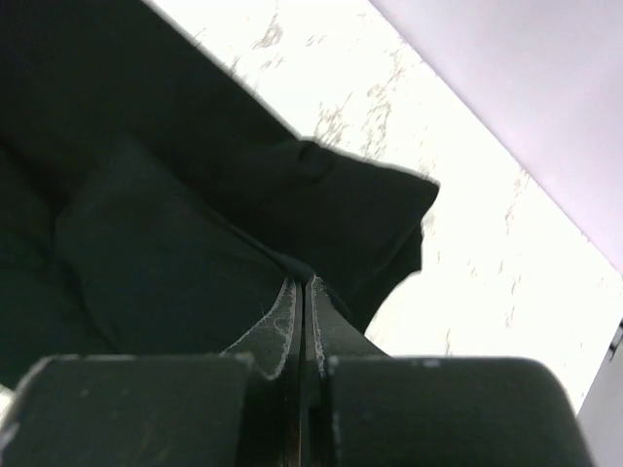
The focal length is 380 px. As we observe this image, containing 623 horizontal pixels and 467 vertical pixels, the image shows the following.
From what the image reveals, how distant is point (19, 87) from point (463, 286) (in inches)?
13.93

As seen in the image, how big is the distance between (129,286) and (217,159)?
0.100m

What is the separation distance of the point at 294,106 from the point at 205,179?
8.9 cm

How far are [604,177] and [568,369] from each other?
190 millimetres

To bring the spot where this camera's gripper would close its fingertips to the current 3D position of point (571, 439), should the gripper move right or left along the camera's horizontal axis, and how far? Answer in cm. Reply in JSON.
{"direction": "right", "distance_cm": 2.3}

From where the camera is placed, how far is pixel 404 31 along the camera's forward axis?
0.320 m

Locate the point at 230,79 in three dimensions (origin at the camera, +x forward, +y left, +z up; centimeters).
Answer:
(27.0, 5.7, 11.1)

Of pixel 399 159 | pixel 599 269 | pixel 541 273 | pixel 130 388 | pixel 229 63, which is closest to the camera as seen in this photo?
pixel 130 388

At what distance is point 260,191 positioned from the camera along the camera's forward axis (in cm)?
26.4

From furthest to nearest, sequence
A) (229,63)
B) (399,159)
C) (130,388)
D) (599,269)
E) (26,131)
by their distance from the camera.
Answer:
(599,269)
(399,159)
(229,63)
(26,131)
(130,388)

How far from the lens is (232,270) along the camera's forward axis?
0.245 m

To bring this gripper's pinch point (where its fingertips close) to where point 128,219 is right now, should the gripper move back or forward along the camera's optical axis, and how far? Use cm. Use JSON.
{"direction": "forward", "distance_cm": 8.1}

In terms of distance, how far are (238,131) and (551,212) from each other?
311mm

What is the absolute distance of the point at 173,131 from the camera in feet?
0.835

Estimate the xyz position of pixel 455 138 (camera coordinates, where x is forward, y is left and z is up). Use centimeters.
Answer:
(33.6, -12.9, 8.5)

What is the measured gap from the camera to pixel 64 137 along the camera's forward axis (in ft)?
0.759

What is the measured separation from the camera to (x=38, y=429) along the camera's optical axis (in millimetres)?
30

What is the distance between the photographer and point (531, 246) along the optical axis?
1.190ft

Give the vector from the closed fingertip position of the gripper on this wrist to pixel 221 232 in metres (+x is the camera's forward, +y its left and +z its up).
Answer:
(0.101, 0.056, 0.022)

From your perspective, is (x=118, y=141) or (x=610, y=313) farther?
(x=610, y=313)

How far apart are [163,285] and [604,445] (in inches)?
18.56

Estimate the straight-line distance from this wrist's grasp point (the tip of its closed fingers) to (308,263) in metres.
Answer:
0.126

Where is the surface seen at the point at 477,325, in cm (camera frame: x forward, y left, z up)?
(33.8, -14.9, -8.1)

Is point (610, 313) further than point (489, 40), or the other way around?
point (610, 313)

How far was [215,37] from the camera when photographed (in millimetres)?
269

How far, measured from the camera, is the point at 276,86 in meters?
0.283

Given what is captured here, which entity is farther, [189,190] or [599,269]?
[599,269]
